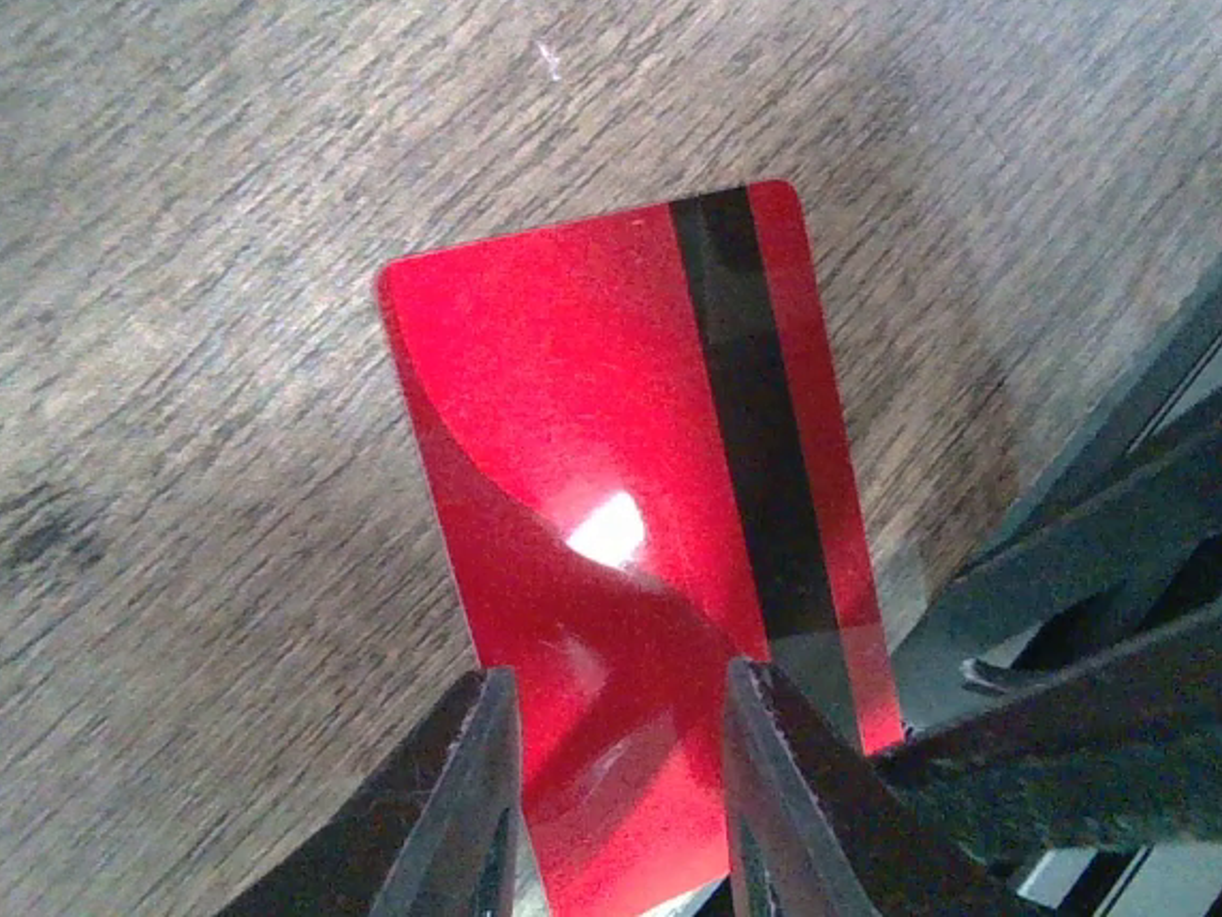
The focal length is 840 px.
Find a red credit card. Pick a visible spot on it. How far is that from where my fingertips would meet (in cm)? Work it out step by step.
Where the fingertips would meet: at (622, 716), depth ≈ 9.5 cm
Red credit card: at (620, 381), depth ≈ 10.0 cm
Forward = object depth − fingertip depth = 10.0 − 9.5 = 0.5 cm
Right of the fingertips ≈ 0.0 cm
Down from the fingertips ≈ -3.8 cm
Distance = √(forward² + right² + down²) = √(0.5² + 0.0² + (-3.8)²) = 3.8 cm
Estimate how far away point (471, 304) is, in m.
0.093
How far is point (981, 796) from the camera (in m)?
0.075
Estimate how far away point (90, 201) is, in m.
0.080
